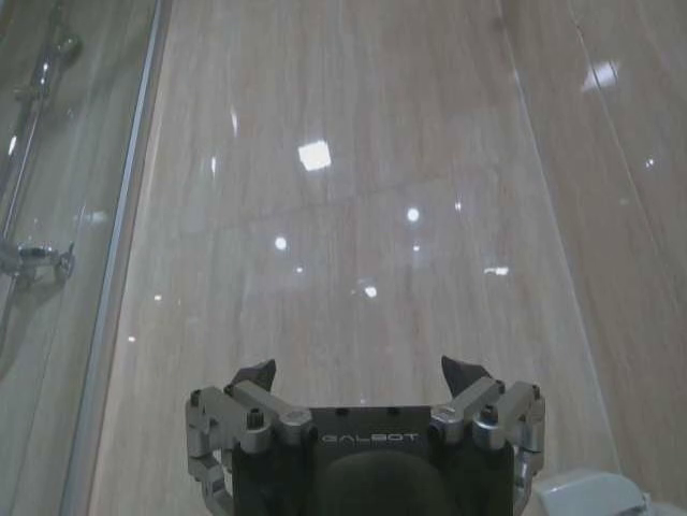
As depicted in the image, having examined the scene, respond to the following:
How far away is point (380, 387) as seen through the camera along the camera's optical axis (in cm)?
66.8

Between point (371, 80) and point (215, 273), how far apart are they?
1.808 ft

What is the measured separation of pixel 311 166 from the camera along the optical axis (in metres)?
0.881

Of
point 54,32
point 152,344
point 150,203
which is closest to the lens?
point 152,344

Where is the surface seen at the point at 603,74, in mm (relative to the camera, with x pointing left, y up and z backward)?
(-355, 194, -473)

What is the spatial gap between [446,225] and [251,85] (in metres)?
0.649

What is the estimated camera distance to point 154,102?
42.62 inches

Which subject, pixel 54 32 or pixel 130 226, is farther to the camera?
pixel 54 32

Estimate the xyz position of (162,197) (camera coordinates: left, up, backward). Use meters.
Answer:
(0.517, 0.139, -0.973)

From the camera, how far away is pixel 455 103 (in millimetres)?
833

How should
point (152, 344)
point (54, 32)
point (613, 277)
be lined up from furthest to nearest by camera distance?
point (54, 32)
point (152, 344)
point (613, 277)

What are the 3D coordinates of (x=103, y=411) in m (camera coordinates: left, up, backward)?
(0.581, -0.265, -0.822)

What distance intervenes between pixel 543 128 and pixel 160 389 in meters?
0.940

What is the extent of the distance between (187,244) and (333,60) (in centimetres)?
54.6

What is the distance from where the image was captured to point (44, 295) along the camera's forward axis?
946 millimetres

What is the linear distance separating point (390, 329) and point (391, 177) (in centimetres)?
27.6

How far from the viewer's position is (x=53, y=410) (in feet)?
2.660

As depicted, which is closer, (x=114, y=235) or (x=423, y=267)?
(x=423, y=267)

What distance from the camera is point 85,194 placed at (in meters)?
1.025

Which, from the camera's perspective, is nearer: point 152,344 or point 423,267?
point 423,267

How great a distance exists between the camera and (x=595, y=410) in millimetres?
549

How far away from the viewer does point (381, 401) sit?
655 mm

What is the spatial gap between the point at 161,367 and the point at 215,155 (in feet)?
1.456
